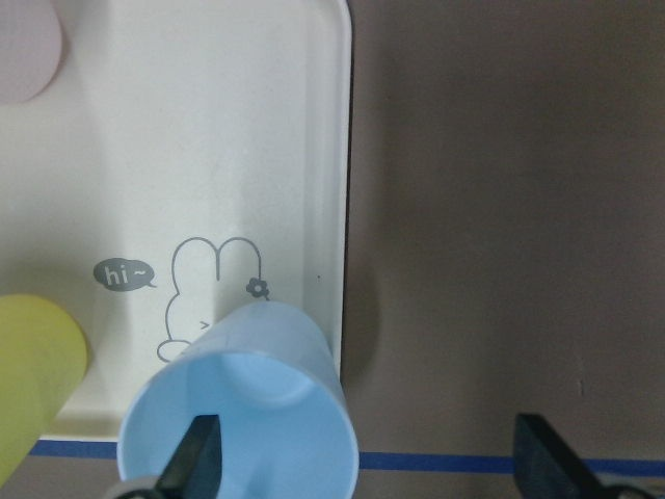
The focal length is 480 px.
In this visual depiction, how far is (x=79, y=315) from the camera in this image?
232 millimetres

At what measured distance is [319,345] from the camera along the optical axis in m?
0.20

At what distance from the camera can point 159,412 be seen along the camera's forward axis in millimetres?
174

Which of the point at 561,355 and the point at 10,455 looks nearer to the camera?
the point at 10,455

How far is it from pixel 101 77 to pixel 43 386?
13.1 centimetres

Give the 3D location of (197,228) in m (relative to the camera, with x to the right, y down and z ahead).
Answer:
(-0.064, -0.011, 0.224)

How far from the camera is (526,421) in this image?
13.9 cm

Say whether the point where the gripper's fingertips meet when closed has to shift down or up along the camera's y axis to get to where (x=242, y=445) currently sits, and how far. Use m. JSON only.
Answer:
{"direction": "down", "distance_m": 0.026}

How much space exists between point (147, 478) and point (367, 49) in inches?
7.34

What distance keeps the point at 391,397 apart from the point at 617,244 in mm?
132

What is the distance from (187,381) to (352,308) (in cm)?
8.2

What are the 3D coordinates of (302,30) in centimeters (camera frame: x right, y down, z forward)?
(-1.4, -9.4, 20.5)

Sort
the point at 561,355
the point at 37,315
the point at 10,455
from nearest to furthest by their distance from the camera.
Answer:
the point at 10,455
the point at 37,315
the point at 561,355

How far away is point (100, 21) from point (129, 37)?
14 mm

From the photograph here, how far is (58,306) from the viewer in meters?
0.23

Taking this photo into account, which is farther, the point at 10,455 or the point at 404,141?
the point at 404,141

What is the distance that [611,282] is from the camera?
23.3 centimetres

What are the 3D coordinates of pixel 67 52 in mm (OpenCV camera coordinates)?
(-116, -86, 207)

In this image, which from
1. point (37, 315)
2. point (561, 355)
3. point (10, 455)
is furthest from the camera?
point (561, 355)

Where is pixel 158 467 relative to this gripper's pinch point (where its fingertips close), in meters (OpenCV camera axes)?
(-0.075, 0.019, 0.010)

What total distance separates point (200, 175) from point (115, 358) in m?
0.10

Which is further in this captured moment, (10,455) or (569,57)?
(569,57)

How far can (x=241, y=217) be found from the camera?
223 mm

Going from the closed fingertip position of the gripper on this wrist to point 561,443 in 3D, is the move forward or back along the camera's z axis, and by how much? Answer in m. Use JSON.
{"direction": "back", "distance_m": 0.035}

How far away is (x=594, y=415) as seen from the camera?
247 millimetres

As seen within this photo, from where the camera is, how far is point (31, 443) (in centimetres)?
18.4

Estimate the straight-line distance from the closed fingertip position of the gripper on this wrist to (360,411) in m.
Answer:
0.09
